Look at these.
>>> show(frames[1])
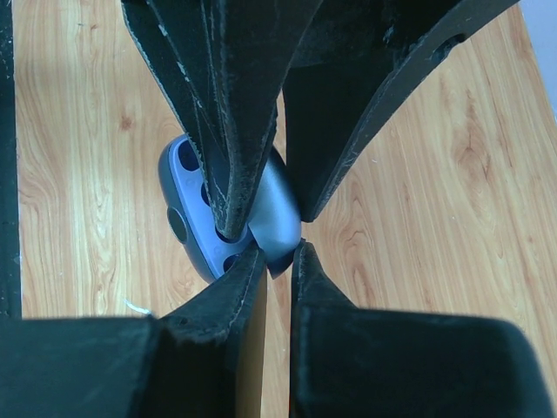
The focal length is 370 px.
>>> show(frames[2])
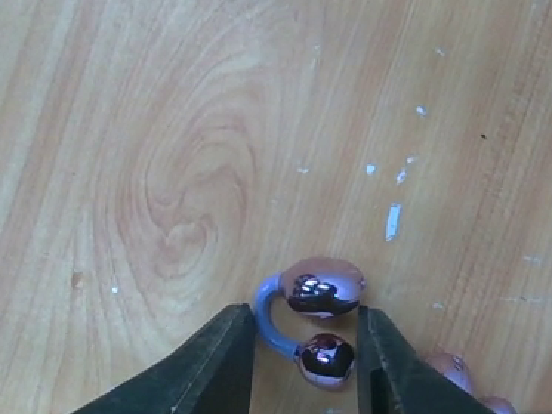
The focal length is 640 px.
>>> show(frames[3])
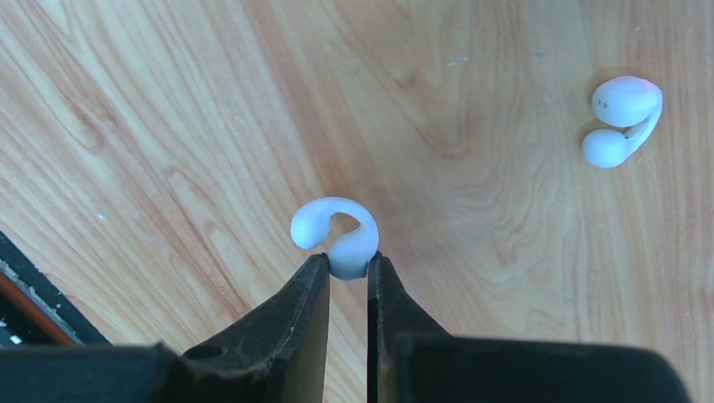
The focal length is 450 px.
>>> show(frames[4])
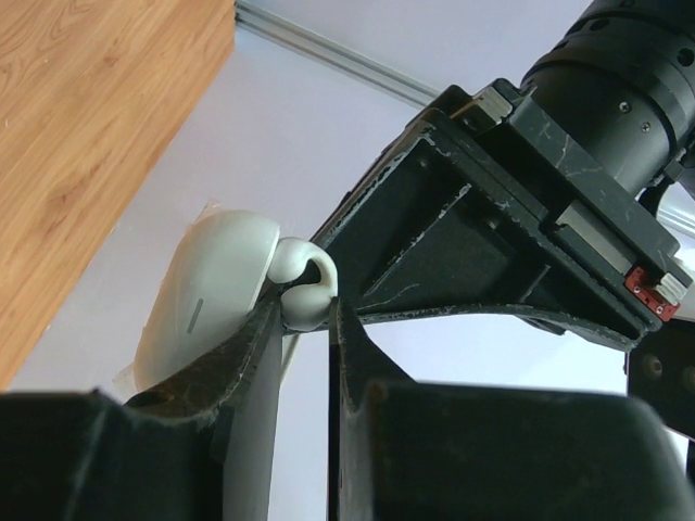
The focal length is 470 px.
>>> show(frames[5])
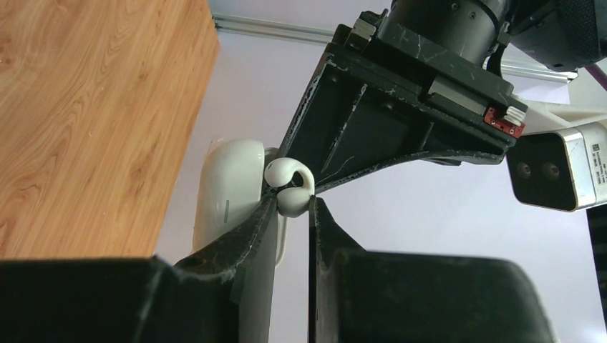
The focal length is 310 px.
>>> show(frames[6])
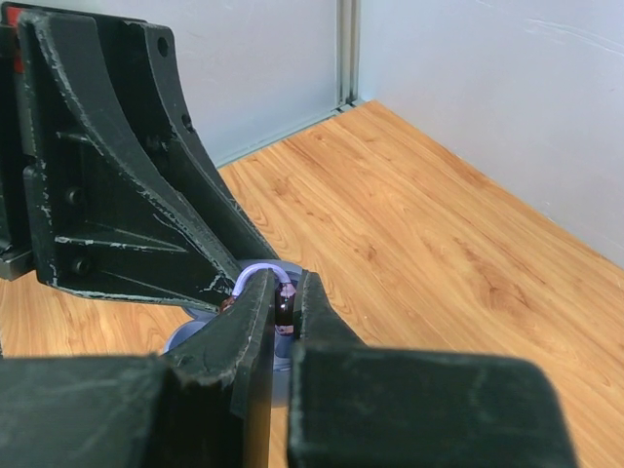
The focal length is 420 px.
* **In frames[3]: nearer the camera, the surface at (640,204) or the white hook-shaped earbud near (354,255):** the white hook-shaped earbud near (354,255)
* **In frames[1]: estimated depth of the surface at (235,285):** 97 millimetres
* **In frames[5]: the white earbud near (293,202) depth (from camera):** 139 millimetres
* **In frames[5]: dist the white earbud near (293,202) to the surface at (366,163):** 46 millimetres
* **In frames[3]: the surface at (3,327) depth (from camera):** 196 millimetres
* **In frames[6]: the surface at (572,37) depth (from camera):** 465 millimetres
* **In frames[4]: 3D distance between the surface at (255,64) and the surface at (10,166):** 508 millimetres
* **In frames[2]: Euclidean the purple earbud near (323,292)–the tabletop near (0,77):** 91 millimetres
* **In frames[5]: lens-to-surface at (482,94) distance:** 139 millimetres
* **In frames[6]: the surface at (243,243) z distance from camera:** 179 millimetres
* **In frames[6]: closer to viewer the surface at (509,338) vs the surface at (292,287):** the surface at (292,287)
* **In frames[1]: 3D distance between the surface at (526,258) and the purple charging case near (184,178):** 500 millimetres
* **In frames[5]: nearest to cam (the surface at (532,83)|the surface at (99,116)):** the surface at (99,116)
